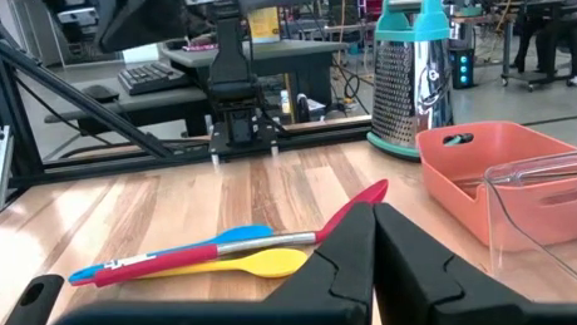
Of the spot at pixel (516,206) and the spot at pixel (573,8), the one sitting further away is the spot at pixel (573,8).
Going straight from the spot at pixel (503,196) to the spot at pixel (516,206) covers 0.02m.
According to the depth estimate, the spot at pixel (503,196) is 0.36m from the camera.
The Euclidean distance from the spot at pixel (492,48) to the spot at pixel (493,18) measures 0.76m.
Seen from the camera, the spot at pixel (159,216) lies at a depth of 0.58m.
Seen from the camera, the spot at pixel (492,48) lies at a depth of 5.23m.
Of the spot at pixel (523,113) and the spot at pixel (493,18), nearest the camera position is the spot at pixel (523,113).
